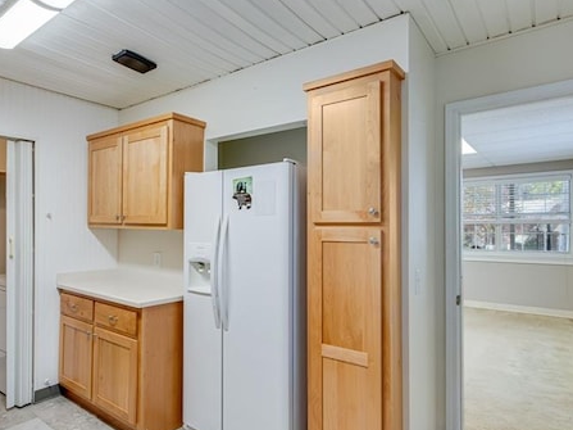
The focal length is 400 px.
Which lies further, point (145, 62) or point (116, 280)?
point (116, 280)

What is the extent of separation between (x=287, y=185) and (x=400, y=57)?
2.82ft

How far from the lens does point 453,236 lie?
255 centimetres

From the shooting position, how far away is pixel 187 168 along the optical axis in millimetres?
2842

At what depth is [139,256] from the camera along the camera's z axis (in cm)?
341

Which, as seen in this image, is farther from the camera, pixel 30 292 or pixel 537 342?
pixel 537 342

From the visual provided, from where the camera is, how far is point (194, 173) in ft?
8.55

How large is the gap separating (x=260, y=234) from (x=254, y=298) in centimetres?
36

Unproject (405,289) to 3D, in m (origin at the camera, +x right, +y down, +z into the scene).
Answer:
(0.57, 0.37, 2.05)

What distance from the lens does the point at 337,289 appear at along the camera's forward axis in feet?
6.79

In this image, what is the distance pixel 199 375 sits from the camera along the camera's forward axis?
97.9 inches

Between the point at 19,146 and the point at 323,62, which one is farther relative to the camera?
the point at 19,146

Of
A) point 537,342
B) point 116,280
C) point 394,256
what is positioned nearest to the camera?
point 394,256

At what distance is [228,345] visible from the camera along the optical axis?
2349 mm

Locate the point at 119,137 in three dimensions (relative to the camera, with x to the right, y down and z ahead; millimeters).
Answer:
(-1319, -606, 3046)

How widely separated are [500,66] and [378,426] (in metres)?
2.05

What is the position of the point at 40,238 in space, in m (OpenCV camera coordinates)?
(-1.94, 0.18, 2.96)

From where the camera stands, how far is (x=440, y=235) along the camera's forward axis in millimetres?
2566

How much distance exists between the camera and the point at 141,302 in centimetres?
241

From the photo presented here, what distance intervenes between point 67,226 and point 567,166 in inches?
281

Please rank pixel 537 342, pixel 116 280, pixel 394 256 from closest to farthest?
pixel 394 256 → pixel 116 280 → pixel 537 342

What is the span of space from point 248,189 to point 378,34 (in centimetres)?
108

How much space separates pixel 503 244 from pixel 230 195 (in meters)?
6.39
